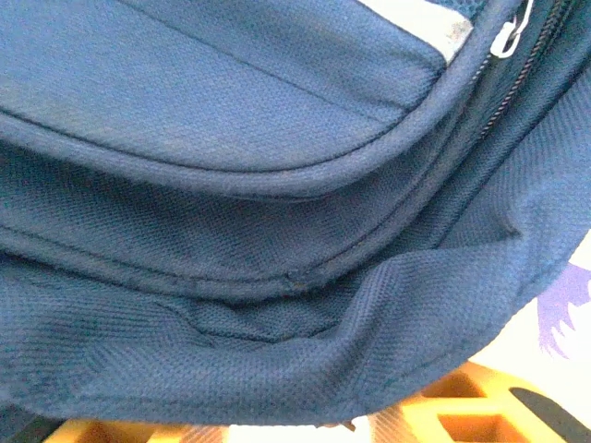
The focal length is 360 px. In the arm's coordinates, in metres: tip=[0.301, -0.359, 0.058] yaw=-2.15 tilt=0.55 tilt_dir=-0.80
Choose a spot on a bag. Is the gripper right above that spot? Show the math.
Bag: at (317, 272)
Where the gripper would land: (294, 350)
Error right in the image ≈ 0.006 m
Error up in the image ≈ 0.020 m
Image right, in the arm's axes = (cos(yaw), sin(yaw)) = (cos(-2.15), sin(-2.15)) = (-0.547, -0.837)
Image up, in the arm's axes = (-sin(yaw), cos(yaw)) = (0.837, -0.547)
Move = error right × image right + error up × image up = 0.006 × (-0.547, -0.837) + 0.020 × (0.837, -0.547) = (0.013, -0.016) m
Target = tip + move = (0.301, -0.359) + (0.013, -0.016) = (0.314, -0.375) m
Distance to move = √(0.013² + (-0.016)²) = 0.021 m
Lined up (within 0.02 m)? 0.021 ≥ 0.02, so no
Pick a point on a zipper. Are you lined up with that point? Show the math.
Zipper: at (505, 43)
Where the gripper would land: (294, 350)
Error right in the image ≈ 0.043 m
Error up in the image ≈ 0.072 m
Image right, in the arm's axes = (cos(yaw), sin(yaw)) = (cos(-2.15), sin(-2.15)) = (-0.547, -0.837)
Image up, in the arm's axes = (-sin(yaw), cos(yaw)) = (0.837, -0.547)
Move = error right × image right + error up × image up = 0.043 × (-0.547, -0.837) + 0.072 × (0.837, -0.547) = (0.037, -0.075) m
Target = tip + move = (0.301, -0.359) + (0.037, -0.075) = (0.338, -0.434) m
Distance to move = √(0.037² + (-0.075)²) = 0.084 m
Lined up (within 0.02 m)? 0.084 ≥ 0.02, so no
